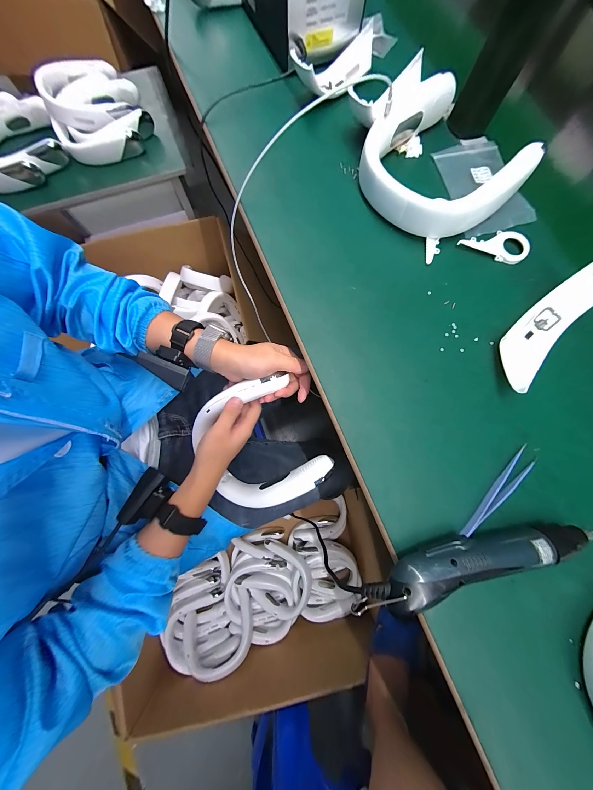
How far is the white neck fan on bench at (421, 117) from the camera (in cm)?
32.8
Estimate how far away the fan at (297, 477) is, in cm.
38.8
